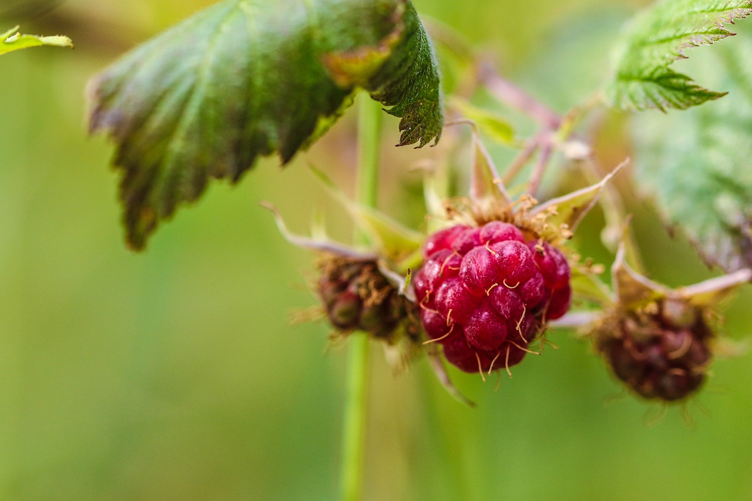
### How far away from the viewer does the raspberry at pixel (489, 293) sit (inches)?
3.6 inches.

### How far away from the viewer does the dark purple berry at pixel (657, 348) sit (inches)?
4.4 inches.

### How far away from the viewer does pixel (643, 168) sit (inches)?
5.0 inches.

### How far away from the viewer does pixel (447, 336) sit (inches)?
3.7 inches.

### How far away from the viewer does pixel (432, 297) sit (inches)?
3.8 inches.

